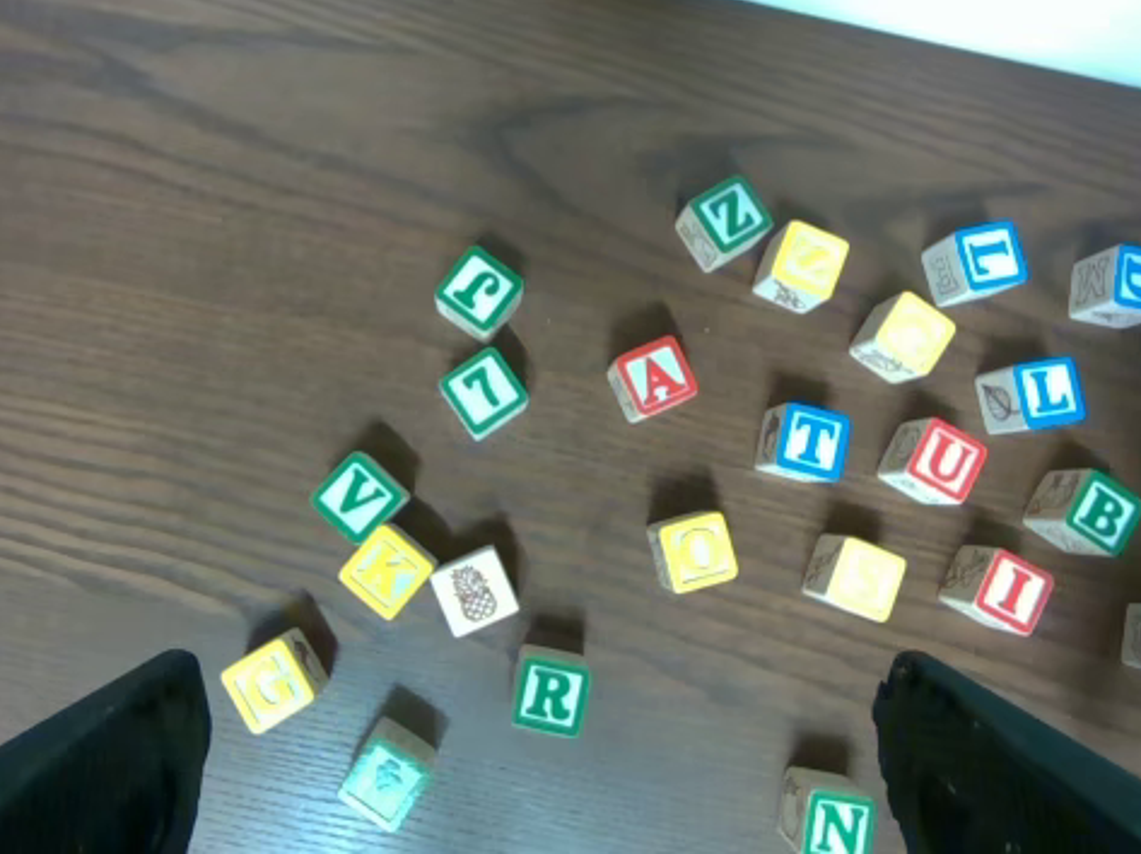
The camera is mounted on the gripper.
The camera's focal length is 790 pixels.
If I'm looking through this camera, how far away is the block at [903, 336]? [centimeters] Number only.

36.1

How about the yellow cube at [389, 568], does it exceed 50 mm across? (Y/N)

N

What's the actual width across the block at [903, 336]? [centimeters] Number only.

3.6

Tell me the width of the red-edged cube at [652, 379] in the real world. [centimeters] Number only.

3.5

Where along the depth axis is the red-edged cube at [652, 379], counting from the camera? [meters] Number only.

0.353

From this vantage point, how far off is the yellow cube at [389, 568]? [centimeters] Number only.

33.7

